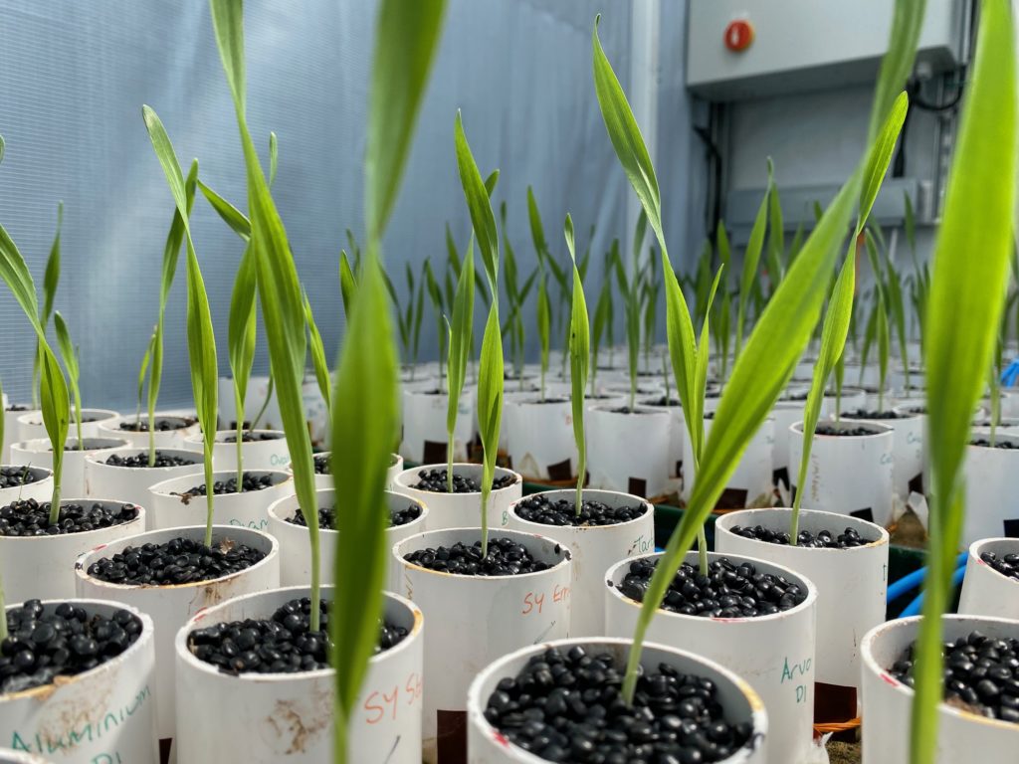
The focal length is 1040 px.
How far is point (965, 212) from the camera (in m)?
0.15
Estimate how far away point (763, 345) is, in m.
0.17
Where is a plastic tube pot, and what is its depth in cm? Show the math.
Pixel: (178, 595)
Endpoints: (152, 618), (260, 532)
Size in the image = √((260 - 152)² + (618 - 532)²) = 138 px
Real size ≈ 3.2 cm
Depth = focal length × real size / size in the image = 1040 × 3.2 / 138 = 24.1 cm
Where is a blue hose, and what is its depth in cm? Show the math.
Pixel: (916, 580)
Endpoints: (888, 593), (968, 553)
Size in the image = √((968 - 888)² + (593 - 553)²) = 89 px
Real size ≈ 2.9 cm
Depth = focal length × real size / size in the image = 1040 × 2.9 / 89 = 33.9 cm
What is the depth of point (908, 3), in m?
0.17
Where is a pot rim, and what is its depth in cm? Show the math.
Pixel: (288, 676)
Endpoints: (173, 648), (422, 628)
Size in the image = √((422 - 173)² + (648 - 628)²) = 250 px
Real size ≈ 5.0 cm
Depth = focal length × real size / size in the image = 1040 × 5.0 / 250 = 20.8 cm
